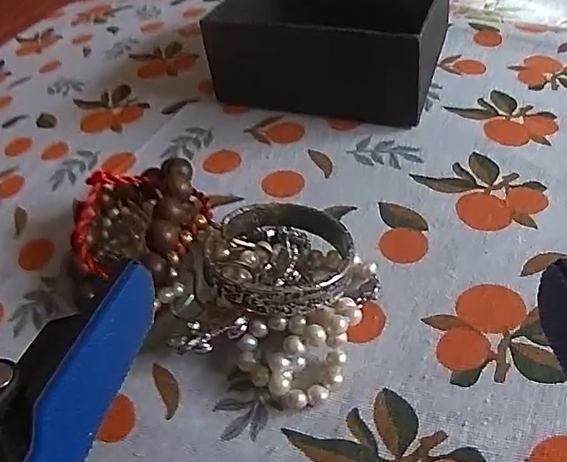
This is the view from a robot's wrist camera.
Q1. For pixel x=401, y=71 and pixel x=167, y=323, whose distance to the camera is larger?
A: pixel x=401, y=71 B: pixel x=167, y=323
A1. A

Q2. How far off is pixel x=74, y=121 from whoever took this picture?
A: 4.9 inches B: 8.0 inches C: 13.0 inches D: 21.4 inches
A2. C

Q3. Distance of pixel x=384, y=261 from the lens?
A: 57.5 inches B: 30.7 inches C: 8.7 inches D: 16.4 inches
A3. C

